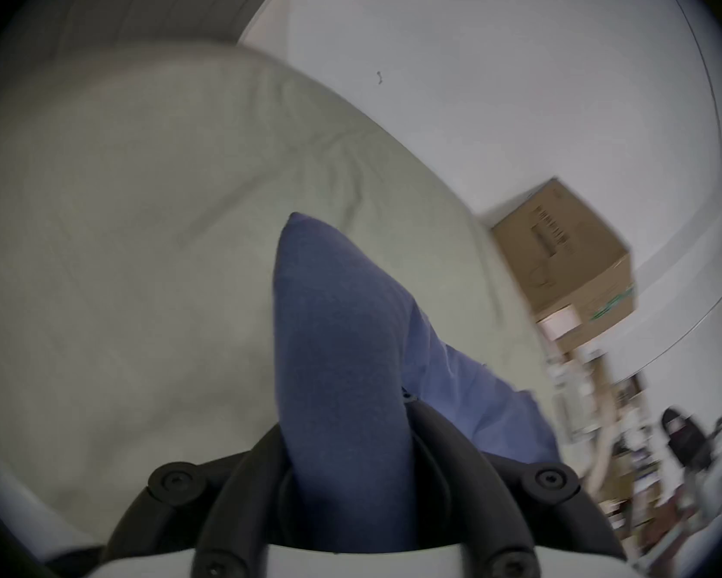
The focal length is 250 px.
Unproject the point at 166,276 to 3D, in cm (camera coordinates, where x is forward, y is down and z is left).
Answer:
(12.3, -0.7, 12.2)

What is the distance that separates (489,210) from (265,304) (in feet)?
4.176

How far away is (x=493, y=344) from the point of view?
0.368 metres

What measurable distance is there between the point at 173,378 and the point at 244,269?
9.1 centimetres

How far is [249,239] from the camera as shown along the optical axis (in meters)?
0.180

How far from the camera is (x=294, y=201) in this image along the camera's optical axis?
0.790ft

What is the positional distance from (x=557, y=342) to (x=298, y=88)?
139.1cm

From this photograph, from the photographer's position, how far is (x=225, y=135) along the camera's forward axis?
0.731 feet

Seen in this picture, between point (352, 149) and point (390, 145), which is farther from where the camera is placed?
point (390, 145)

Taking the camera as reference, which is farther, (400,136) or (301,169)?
(400,136)

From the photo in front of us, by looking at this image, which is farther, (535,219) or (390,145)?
(535,219)

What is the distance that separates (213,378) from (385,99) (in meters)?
1.070

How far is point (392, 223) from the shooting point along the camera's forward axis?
36.3 cm

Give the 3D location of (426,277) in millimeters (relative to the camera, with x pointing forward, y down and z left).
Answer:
(336, -16, -91)

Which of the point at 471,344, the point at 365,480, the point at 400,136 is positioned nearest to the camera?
the point at 365,480

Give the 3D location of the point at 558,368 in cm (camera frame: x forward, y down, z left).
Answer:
(58.7, 25.5, -62.1)

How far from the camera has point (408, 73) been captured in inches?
27.67

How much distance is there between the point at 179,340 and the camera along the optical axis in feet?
0.369

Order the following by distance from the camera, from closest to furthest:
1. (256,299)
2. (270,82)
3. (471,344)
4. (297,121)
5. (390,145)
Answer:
(256,299) → (471,344) → (297,121) → (270,82) → (390,145)

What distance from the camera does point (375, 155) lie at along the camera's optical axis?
1.771 feet

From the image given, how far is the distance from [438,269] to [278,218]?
260 millimetres

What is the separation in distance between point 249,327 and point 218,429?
0.066m

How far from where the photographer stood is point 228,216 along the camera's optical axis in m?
0.176
